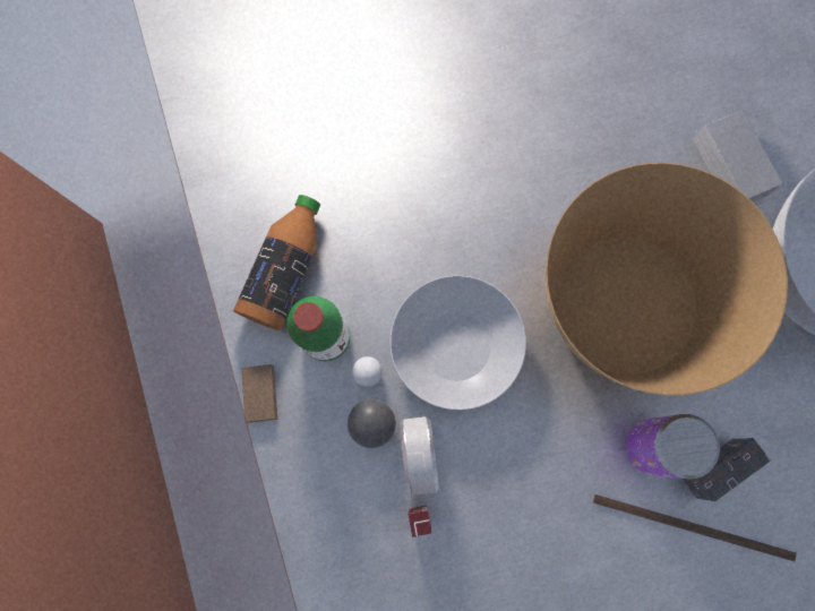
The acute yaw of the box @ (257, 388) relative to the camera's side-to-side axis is 84 deg.
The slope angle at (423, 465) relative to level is 15 deg.
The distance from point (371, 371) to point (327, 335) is 9 centimetres.
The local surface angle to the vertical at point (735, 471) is 90 deg.
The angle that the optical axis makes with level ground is 79 deg.
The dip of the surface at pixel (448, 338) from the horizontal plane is 0 deg.
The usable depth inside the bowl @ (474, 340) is 5 centimetres.
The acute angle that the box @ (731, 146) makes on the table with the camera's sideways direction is 67 deg.
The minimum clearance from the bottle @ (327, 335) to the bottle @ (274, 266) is 2 centimetres.
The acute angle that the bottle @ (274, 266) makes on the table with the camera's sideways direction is 68 deg.
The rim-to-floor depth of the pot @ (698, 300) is 16 centimetres.
